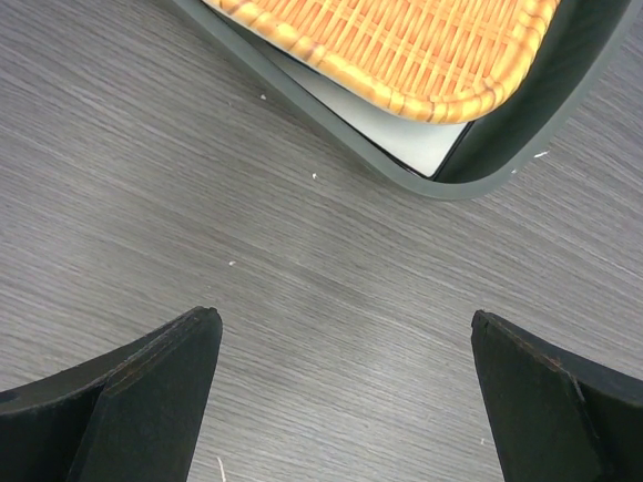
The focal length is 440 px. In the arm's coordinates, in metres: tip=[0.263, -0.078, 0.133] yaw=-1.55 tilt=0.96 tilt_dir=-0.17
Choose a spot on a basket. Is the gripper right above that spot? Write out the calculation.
Basket: at (437, 61)
Where the gripper would land: (296, 308)
Gap right in the picture ≈ 0.058 m
Gap up in the picture ≈ 0.122 m
Picture right, in the arm's axes = (cos(yaw), sin(yaw)) = (cos(-1.55), sin(-1.55)) = (0.021, -1.000)
Picture up, in the arm's axes = (-sin(yaw), cos(yaw)) = (1.000, 0.021)
Move = gap right × picture right + gap up × picture up = 0.058 × (0.021, -1.000) + 0.122 × (1.000, 0.021) = (0.123, -0.055) m
Goal = tip + move = (0.263, -0.078) + (0.123, -0.055) = (0.386, -0.133) m
Length of the move = √(0.123² + (-0.055)²) = 0.135 m
Lined up (within 0.02 m)? 0.135 ≥ 0.02, so no
